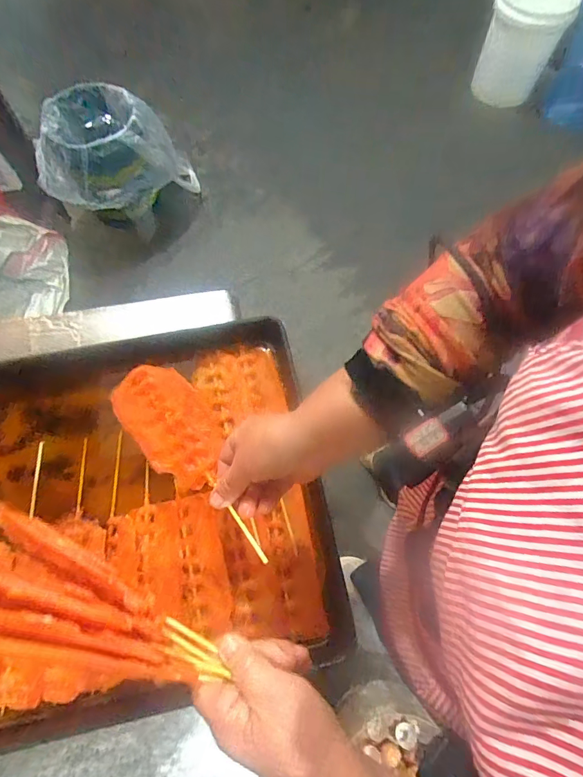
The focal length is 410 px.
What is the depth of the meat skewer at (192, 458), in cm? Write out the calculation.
Opposite edges: (127, 374), (267, 564)
Real span ~ 23.6 cm
Span in the image = sqrt((267 - 127)**2 + (564 - 374)**2) = 236 px
Distance = focal length * real span / span in the image = 410 * 23.6 / 236 = 41.0 cm
